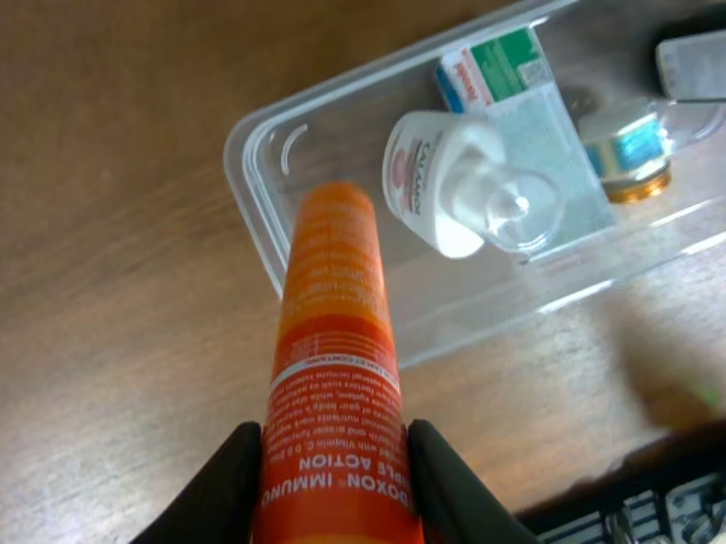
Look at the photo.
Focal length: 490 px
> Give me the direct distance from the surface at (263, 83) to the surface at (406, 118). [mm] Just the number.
84
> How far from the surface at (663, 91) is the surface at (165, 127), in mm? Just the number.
297
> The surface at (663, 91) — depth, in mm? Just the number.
303
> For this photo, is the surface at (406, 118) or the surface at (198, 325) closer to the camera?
surface at (406, 118)
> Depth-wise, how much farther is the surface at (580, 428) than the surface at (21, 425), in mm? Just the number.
77
